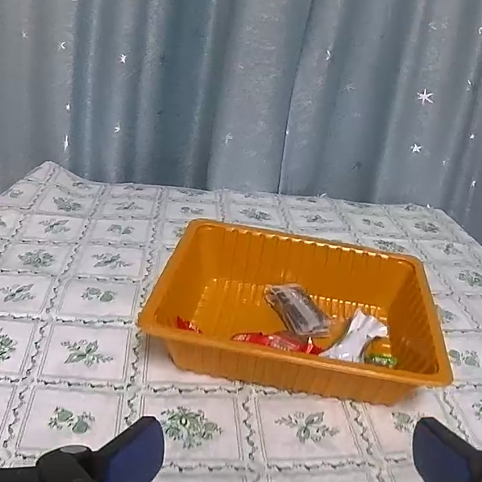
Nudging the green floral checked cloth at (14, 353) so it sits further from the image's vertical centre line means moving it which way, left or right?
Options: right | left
left
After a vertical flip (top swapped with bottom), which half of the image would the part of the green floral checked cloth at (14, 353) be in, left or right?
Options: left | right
left
